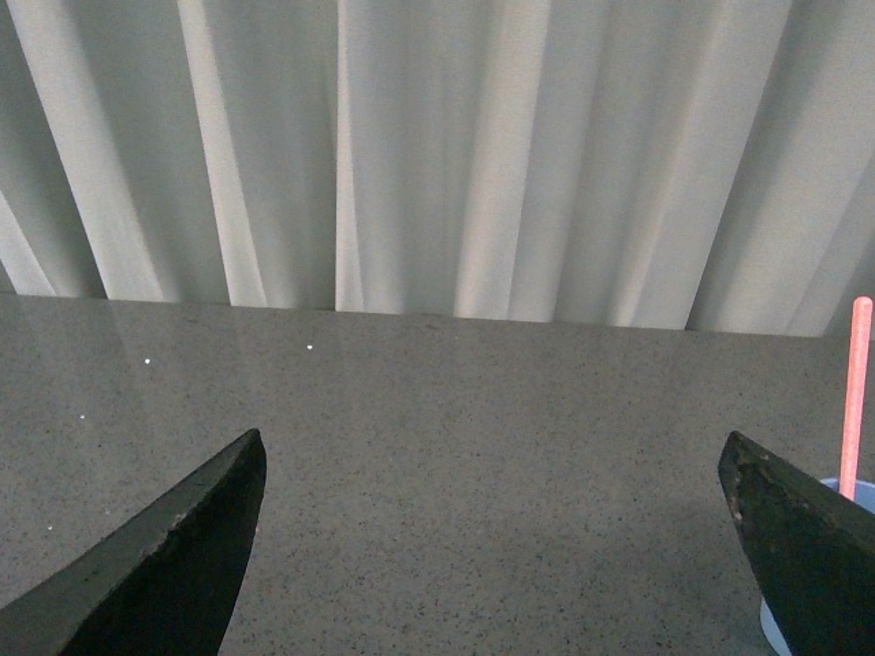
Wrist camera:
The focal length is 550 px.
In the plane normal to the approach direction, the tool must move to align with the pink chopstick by 22.1 cm right and 14.5 cm down.
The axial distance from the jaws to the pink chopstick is 14.6 cm.
